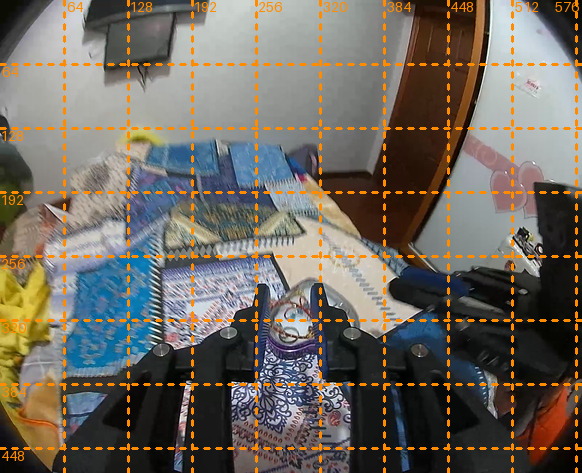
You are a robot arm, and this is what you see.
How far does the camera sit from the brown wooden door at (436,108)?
about 133.1 centimetres

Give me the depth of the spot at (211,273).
about 30.1 centimetres

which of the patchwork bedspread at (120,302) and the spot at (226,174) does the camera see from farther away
the spot at (226,174)

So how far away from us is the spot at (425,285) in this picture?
about 13.4 centimetres

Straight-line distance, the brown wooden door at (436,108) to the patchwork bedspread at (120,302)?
about 211.5 centimetres

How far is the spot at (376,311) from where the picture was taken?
about 26.9 centimetres

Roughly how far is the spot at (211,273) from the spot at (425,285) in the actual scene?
about 26.8 centimetres

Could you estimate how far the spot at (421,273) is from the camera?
about 15.4 centimetres

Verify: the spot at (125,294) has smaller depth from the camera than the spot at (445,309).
no

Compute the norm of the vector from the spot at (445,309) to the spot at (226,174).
about 70.4 centimetres

